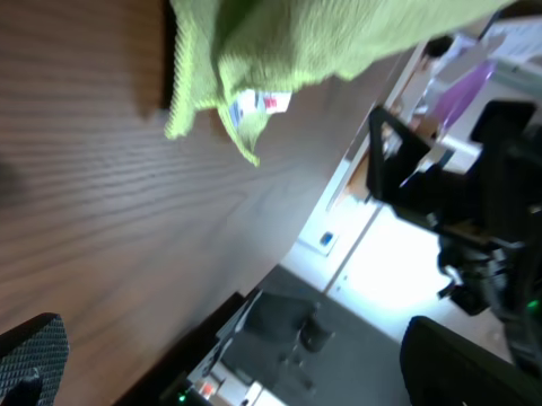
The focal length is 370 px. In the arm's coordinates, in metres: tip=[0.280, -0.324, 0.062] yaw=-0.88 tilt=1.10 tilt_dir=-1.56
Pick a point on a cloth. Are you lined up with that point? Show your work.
Cloth: at (268, 45)
Going straight down, the gripper lands at: (34, 197)
Gap right in the picture ≈ 0.077 m
Gap up in the picture ≈ 0.023 m
Picture right, in the arm's axes = (cos(yaw), sin(yaw)) = (cos(-0.88), sin(-0.88)) = (0.637, -0.771)
Picture up, in the arm's axes = (-sin(yaw), cos(yaw)) = (0.771, 0.637)
Move = gap right × picture right + gap up × picture up = 0.077 × (0.637, -0.771) + 0.023 × (0.771, 0.637) = (0.067, -0.045) m
Target = tip + move = (0.280, -0.324) + (0.067, -0.045) = (0.347, -0.369) m
Distance to move = √(0.067² + (-0.045)²) = 0.081 m
Lined up (within 0.02 m)? 0.081 ≥ 0.02, so no
